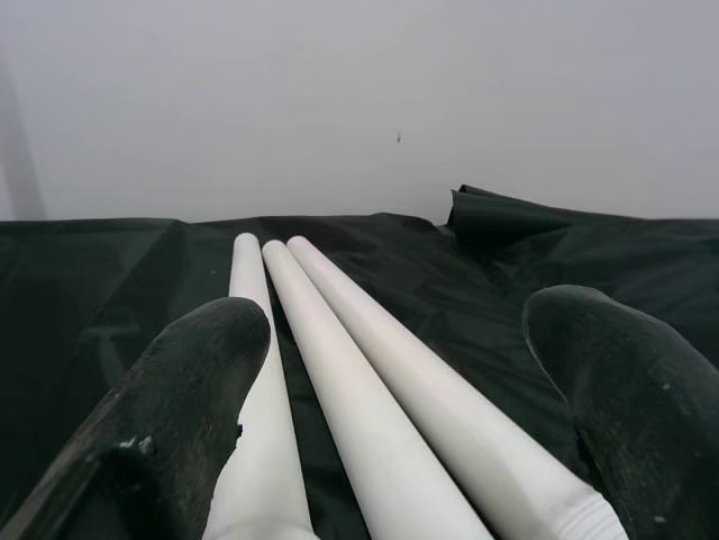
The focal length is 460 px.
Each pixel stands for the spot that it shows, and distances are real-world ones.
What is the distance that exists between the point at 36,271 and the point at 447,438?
41.6cm

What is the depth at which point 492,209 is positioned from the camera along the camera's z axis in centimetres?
52.2

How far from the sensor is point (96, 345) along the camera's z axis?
32.4 cm

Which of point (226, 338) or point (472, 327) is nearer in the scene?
point (226, 338)

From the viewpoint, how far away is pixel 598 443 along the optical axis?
0.075 metres

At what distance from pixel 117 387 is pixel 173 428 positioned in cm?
1.2

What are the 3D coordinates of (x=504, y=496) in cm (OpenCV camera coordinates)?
(5.3, 8.5, 16.5)

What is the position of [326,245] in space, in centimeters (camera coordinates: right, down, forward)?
(-3.7, -2.0, 50.4)

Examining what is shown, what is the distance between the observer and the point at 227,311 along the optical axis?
0.089 m

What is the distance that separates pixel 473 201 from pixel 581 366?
472 mm

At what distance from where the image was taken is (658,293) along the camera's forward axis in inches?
14.95

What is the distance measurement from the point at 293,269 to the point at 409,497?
247 mm

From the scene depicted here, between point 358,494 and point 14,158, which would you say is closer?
point 358,494

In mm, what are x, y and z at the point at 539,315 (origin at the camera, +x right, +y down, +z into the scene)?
(38, 11, 95)

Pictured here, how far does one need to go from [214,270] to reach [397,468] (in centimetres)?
33.0

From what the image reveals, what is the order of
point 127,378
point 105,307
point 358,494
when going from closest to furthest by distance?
point 127,378 → point 358,494 → point 105,307

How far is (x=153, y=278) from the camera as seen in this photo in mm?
420

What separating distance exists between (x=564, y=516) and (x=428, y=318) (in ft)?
0.711

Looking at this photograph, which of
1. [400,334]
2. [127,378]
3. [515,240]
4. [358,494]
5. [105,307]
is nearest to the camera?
[127,378]

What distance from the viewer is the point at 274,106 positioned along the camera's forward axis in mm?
518

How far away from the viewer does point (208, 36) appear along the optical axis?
483 millimetres

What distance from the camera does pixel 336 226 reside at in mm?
535
